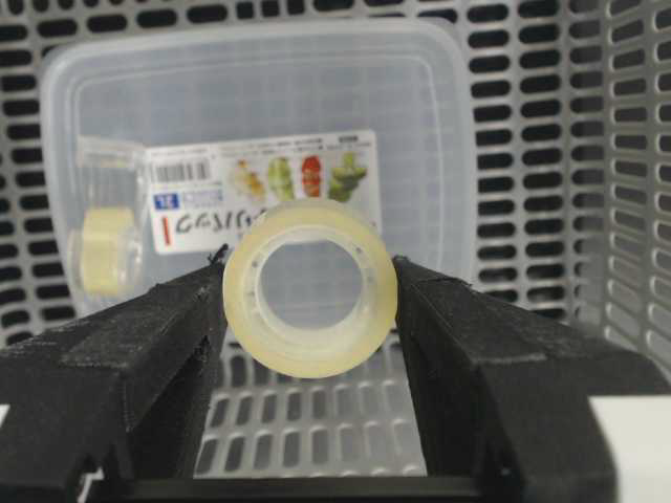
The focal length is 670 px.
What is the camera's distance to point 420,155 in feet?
1.063

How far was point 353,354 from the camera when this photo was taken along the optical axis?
15.9 centimetres

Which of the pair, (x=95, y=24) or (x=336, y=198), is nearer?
(x=336, y=198)

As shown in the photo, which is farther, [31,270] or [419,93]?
[31,270]

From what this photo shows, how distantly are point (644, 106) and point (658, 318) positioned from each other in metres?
0.113

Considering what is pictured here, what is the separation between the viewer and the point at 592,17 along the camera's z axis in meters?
0.377

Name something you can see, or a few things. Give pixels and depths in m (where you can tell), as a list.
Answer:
- clear box (252, 126)
- box label (262, 189): 0.325 m
- cellophane tape (311, 289): 0.340 m

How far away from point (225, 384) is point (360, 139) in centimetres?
18.5

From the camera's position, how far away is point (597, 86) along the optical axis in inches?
15.23

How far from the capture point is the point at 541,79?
39.6 cm

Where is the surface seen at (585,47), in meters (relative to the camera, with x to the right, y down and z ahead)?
(0.153, -0.116, 0.387)

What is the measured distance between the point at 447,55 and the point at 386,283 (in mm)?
192

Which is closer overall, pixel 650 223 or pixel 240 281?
pixel 240 281

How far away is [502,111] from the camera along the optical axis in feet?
1.312

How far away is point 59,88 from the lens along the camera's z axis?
0.313 metres

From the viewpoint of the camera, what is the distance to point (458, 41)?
1.027 ft

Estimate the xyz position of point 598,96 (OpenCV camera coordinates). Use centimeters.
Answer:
(16.0, -8.8, 38.8)

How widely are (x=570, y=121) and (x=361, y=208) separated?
0.156m
